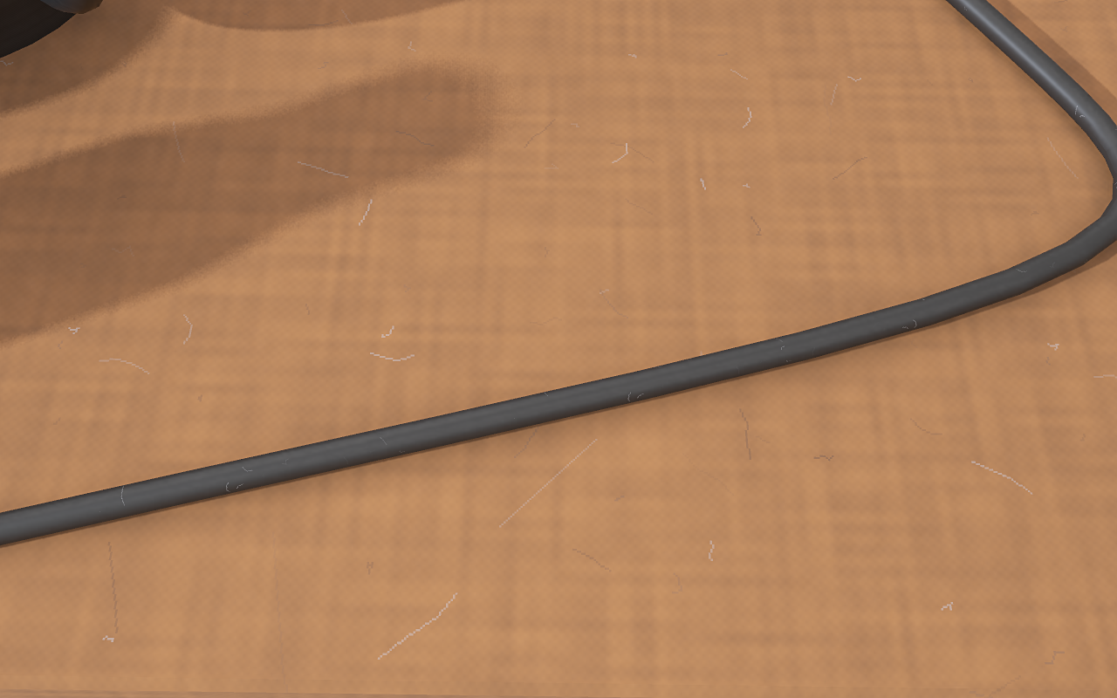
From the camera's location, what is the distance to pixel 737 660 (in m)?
0.204

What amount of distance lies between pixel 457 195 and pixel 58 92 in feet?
0.339

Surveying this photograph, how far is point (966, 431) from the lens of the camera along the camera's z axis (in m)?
0.227

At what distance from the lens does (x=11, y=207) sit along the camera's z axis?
0.251 m

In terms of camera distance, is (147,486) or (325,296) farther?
(325,296)

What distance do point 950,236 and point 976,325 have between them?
24 mm

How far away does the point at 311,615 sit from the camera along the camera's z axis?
20.6 centimetres

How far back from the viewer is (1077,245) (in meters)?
0.243

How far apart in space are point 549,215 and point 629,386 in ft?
0.166

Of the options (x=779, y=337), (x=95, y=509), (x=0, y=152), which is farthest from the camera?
(x=0, y=152)

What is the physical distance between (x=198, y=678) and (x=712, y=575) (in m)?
0.097

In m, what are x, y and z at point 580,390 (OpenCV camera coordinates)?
(0.005, 0.008, 0.224)

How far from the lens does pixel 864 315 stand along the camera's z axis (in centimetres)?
23.4

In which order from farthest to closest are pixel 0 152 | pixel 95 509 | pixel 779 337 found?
pixel 0 152 > pixel 779 337 > pixel 95 509

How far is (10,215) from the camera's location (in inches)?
9.85

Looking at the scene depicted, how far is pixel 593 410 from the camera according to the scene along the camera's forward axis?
225 mm

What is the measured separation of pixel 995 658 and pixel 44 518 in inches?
7.11

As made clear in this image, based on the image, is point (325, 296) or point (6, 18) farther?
point (6, 18)

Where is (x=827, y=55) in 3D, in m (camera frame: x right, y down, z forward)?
(0.068, -0.074, 0.279)

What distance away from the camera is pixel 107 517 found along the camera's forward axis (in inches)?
8.31

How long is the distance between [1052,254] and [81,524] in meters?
0.210

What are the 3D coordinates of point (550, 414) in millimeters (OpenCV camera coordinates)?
(-2, 13, 222)
